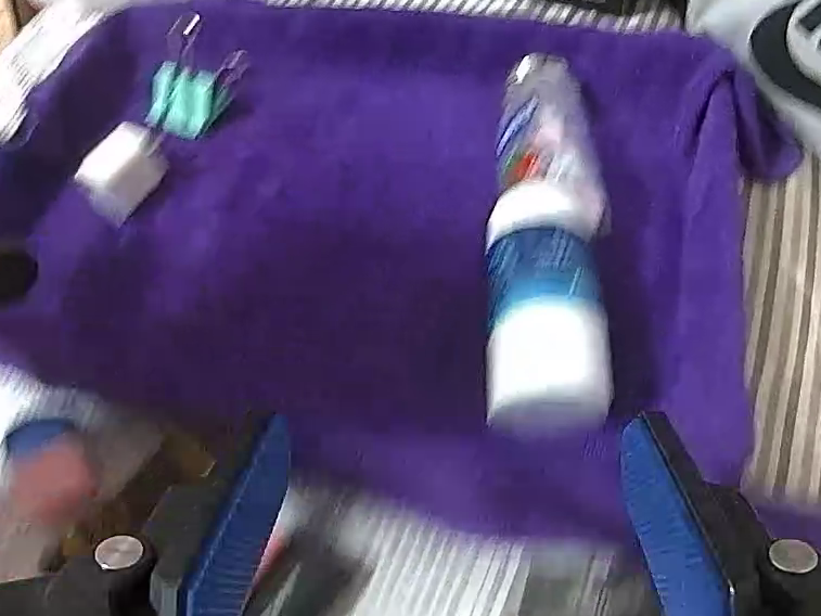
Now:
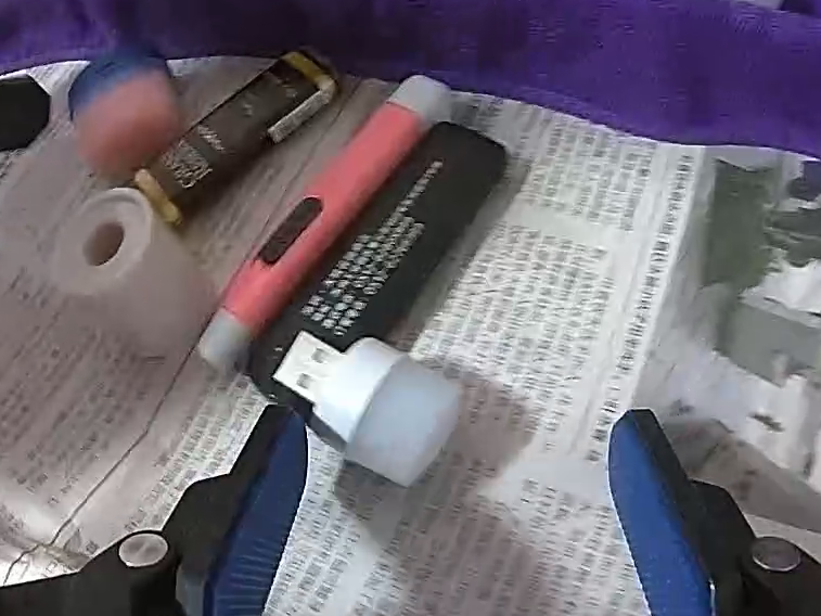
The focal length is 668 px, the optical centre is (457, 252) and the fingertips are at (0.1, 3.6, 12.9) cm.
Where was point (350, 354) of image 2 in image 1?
out of view
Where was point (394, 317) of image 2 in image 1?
out of view
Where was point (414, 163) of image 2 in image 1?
[281, 566]
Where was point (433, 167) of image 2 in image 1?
[295, 569]
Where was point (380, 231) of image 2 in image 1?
out of view
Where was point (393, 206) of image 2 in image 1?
[264, 603]
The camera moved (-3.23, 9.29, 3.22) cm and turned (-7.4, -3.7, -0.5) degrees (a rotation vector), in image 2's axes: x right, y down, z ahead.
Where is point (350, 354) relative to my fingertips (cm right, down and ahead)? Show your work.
In image 1: out of view, so can't triangulate
Depth by eye ≈ 12.6 cm
Right of the camera = (x − centre x) × depth ÷ focal length = (350 − 457) × 12.6 ÷ 668 = -2.0 cm
Down from the camera = (y − centre y) × depth ÷ focal length = (354 − 252) × 12.6 ÷ 668 = 1.9 cm
From the fingertips = (right, down, depth) − fingertips = (-2.0, 1.9, 12.6) − (0.1, 3.6, 12.9) = (-2.1, -1.7, -0.3) cm
Between the fingers? maybe
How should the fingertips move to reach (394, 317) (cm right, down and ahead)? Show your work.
In image 1: out of view, so can't triangulate
Depth by eye ≈ 14.2 cm
Right of the camera = (x − centre x) × depth ÷ focal length = (394 − 457) × 14.2 ÷ 668 = -1.3 cm
Down from the camera = (y − centre y) × depth ÷ focal length = (317 − 252) × 14.2 ÷ 668 = 1.4 cm
From the fingertips = (right, down, depth) − fingertips = (-1.3, 1.4, 14.2) − (0.1, 3.6, 12.9) = (-1.4, -2.2, 1.3) cm
Between the fingers? no
